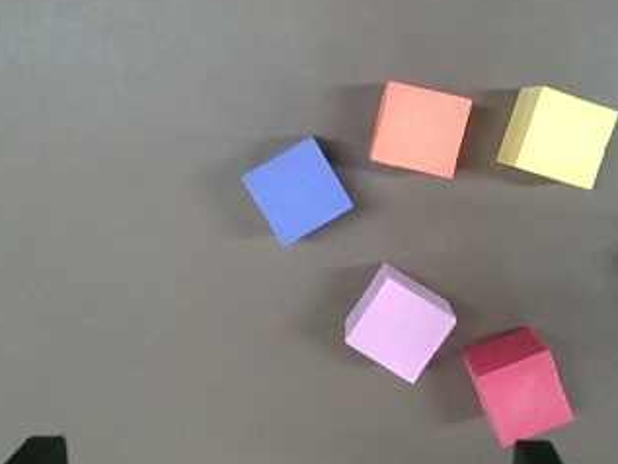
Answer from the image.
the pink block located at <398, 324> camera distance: 570 millimetres
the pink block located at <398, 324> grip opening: 68 millimetres
